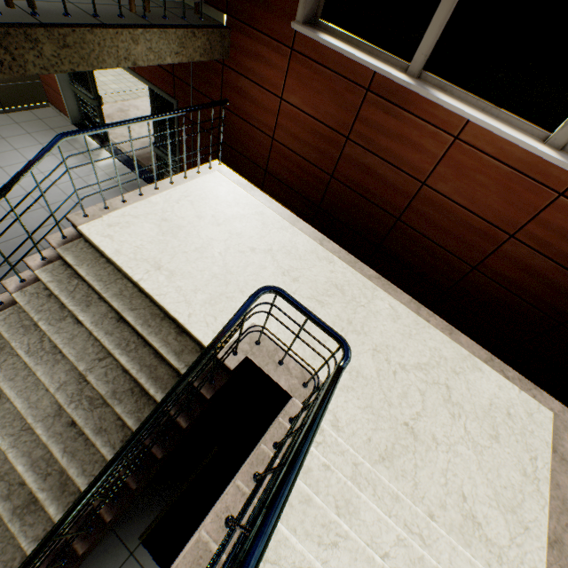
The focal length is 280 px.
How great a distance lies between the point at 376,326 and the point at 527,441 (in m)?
1.93

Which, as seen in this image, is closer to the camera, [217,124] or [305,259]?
[305,259]

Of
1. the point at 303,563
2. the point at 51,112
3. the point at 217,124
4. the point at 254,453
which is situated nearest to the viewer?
the point at 303,563

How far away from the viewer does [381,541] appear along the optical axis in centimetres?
193

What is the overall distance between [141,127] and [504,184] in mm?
8687

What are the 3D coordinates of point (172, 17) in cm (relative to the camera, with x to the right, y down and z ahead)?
(-123, -294, 313)

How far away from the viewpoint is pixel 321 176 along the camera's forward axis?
375 centimetres

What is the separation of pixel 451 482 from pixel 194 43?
520cm

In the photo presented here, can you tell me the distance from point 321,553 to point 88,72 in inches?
342

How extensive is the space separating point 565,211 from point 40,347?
5.32m

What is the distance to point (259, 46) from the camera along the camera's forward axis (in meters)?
3.32

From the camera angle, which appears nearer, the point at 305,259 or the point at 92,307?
the point at 92,307

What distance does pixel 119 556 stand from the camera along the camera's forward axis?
9.93 feet

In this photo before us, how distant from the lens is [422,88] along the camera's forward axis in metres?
2.56

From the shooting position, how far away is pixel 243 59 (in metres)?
3.53

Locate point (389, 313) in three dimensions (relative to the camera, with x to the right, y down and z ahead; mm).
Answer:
(1353, 382, 3652)

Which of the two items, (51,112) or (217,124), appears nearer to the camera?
(217,124)

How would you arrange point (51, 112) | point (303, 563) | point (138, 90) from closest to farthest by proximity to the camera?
point (303, 563), point (51, 112), point (138, 90)

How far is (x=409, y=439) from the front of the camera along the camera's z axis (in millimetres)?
2746

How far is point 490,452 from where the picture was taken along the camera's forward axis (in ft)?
9.41

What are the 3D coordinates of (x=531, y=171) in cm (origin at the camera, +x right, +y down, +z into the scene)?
(216, -98, 248)

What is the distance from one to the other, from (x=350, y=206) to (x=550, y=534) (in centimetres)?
380

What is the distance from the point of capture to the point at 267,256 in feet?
12.2
